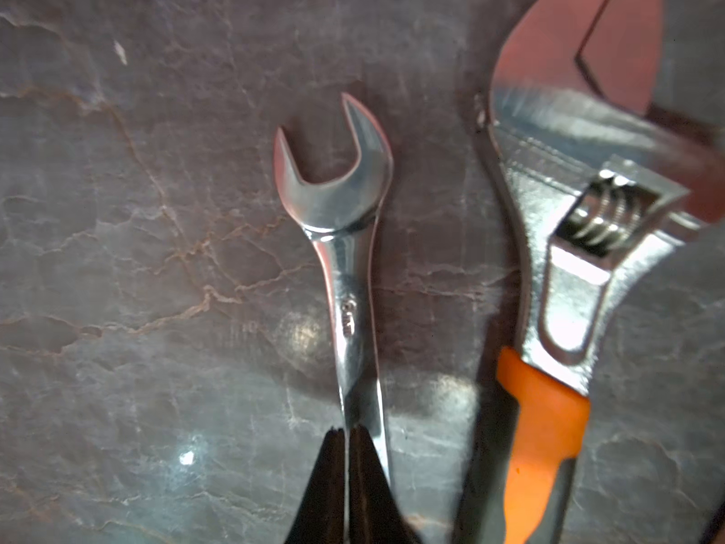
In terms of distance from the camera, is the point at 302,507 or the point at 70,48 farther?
the point at 70,48

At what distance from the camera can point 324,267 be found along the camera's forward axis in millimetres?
92

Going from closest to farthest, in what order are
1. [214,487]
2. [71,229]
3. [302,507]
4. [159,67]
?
[302,507] → [159,67] → [71,229] → [214,487]

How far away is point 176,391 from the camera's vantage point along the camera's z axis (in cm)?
11.9

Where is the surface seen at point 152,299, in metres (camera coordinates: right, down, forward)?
(-0.078, 0.010, 0.109)

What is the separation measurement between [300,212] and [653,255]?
0.086 meters

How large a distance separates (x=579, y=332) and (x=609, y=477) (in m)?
0.055

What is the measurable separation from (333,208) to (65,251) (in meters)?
0.108

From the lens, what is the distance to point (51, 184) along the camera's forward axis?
0.336ft

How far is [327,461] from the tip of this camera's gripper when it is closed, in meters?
0.018

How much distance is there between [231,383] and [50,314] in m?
0.082

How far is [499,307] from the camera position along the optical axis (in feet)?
0.299

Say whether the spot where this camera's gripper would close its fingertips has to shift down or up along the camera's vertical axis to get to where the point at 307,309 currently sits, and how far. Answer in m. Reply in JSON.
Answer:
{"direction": "up", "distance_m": 0.038}

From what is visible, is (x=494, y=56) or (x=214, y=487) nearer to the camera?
(x=494, y=56)

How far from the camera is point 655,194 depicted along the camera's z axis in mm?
69

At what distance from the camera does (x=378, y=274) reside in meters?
0.093

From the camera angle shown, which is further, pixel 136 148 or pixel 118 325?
pixel 118 325

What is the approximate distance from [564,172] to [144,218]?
123 mm

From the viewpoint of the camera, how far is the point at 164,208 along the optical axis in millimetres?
98

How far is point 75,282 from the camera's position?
4.44 inches

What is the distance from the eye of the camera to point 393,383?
0.103m

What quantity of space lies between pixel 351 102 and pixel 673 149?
2.81 inches

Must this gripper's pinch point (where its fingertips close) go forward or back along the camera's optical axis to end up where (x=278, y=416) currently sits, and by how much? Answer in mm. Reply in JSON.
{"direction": "forward", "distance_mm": 19}

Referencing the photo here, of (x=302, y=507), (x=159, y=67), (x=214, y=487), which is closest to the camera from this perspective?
(x=302, y=507)

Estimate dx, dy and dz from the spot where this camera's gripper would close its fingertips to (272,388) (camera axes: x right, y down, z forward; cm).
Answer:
(-2.9, -1.0, 1.6)

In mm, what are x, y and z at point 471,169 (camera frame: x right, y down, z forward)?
(28, -25, 82)

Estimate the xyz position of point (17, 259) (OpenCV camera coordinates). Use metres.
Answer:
(-0.138, -0.005, 0.114)
